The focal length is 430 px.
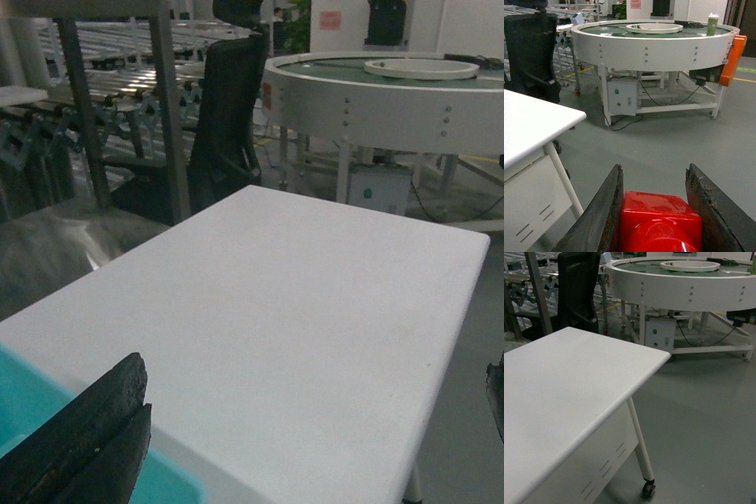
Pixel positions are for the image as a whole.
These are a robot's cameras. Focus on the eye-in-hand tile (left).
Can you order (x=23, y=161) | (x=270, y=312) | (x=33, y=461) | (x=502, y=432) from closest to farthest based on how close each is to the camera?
(x=33, y=461)
(x=502, y=432)
(x=270, y=312)
(x=23, y=161)

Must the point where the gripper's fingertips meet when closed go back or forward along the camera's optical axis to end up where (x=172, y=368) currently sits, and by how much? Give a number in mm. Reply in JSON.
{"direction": "forward", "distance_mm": 357}

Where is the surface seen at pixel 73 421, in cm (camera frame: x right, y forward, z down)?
(-3.2, 7.9, 3.1)

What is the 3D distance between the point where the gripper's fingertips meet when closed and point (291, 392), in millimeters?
341

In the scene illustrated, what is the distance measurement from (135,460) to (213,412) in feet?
1.06

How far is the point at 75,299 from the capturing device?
57.3 centimetres

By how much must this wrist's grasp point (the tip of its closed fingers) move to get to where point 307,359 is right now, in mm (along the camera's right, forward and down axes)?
(44, 360, 93)

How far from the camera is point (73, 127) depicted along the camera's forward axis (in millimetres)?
1640

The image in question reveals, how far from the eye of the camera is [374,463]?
345 millimetres

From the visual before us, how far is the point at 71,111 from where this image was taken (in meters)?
1.61

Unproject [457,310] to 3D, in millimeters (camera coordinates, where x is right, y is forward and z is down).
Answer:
(263, 524, 75)

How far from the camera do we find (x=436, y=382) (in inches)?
16.59

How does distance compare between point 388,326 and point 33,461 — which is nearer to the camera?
point 33,461

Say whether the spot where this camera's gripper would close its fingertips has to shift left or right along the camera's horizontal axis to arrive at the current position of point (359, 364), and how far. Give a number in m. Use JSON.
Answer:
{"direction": "right", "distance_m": 0.099}

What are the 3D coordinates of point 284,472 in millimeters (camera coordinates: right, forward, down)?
(26, 344, 182)

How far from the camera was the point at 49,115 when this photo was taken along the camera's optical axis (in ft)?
5.15

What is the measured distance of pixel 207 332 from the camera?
1.662 ft

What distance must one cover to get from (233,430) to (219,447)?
21 mm

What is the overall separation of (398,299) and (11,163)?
1399mm

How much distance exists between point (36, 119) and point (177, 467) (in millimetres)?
1567

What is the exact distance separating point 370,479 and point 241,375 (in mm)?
162

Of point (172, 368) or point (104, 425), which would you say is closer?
point (104, 425)

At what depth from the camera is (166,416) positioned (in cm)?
39.9

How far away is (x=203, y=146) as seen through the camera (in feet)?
4.57

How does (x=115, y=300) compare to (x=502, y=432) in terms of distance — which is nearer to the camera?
(x=502, y=432)

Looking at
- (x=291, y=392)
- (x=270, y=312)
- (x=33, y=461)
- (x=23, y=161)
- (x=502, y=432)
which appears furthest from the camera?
(x=23, y=161)

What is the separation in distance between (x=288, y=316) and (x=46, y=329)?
289 millimetres
